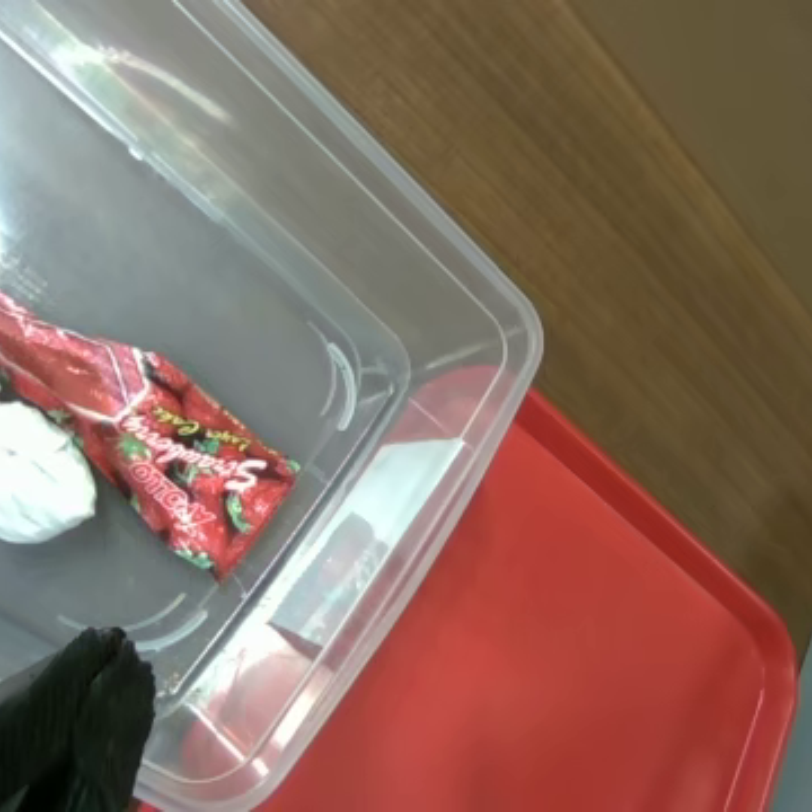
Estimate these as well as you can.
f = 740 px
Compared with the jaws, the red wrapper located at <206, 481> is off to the left.
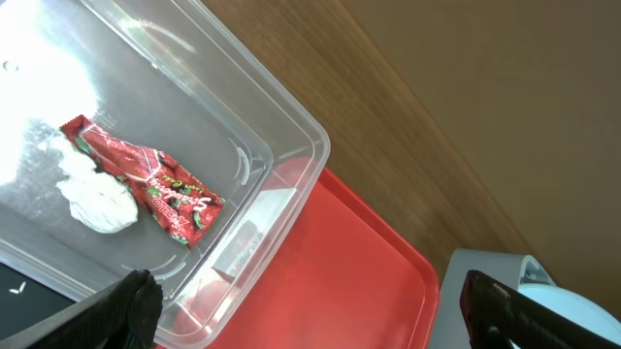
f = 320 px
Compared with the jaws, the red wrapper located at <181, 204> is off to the left.
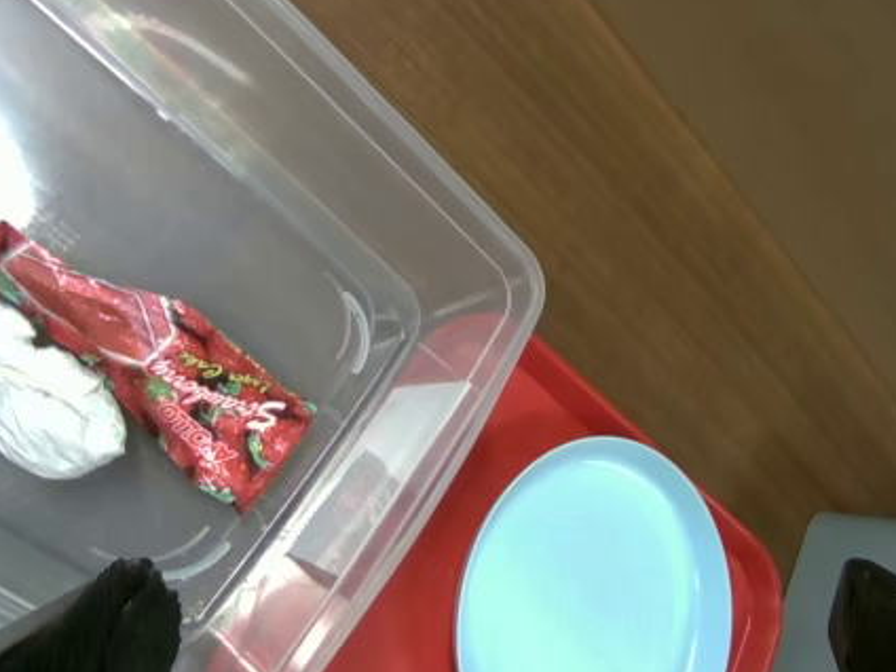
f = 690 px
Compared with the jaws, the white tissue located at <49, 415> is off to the left.
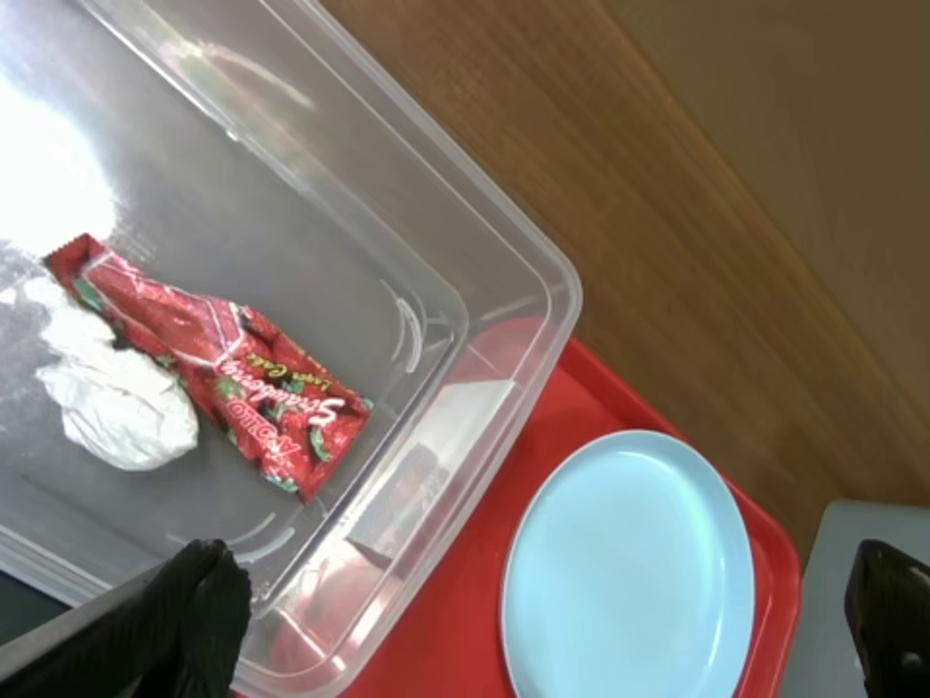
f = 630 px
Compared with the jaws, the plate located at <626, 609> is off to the right.
